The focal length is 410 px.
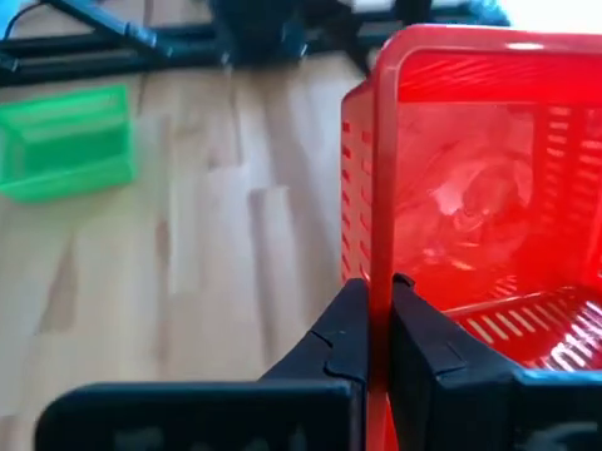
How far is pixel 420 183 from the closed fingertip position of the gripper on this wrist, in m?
0.105

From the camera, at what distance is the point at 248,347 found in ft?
1.305

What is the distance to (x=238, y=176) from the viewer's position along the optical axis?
0.498 m

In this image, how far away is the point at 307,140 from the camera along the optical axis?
52.2 cm

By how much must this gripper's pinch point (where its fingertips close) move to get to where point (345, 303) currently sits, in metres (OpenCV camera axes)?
(-0.010, -0.002, -0.020)

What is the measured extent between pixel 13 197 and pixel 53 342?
0.171 metres

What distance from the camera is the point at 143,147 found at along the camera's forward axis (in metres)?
0.524

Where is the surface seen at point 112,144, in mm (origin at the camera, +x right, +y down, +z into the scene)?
(-231, -100, 519)

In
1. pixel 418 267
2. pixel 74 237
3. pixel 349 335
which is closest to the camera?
pixel 349 335

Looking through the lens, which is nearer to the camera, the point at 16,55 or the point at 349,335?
the point at 349,335

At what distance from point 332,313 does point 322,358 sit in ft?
0.063

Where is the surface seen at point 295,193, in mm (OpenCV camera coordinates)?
(-5, -38, 484)

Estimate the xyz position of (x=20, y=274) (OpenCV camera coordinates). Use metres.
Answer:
(-0.290, 0.052, 0.443)

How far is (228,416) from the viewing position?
0.117 ft

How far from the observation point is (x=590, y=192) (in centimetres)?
20.9

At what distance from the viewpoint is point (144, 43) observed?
0.547 metres

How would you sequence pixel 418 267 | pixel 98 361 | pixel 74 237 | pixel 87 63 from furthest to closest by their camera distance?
pixel 87 63
pixel 74 237
pixel 98 361
pixel 418 267

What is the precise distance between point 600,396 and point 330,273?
40.1 centimetres

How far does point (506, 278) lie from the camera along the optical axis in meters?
0.213

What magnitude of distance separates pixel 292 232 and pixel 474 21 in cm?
46.4

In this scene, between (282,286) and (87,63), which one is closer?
(282,286)

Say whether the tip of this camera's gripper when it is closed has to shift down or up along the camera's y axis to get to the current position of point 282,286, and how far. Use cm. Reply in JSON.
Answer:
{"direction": "down", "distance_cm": 4.4}

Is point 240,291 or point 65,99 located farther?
point 65,99

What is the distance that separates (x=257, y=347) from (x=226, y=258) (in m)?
0.103

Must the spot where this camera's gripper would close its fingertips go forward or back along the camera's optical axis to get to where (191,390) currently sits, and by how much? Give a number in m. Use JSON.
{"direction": "back", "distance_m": 0.072}

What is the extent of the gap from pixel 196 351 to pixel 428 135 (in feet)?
1.012

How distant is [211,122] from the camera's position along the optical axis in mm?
541
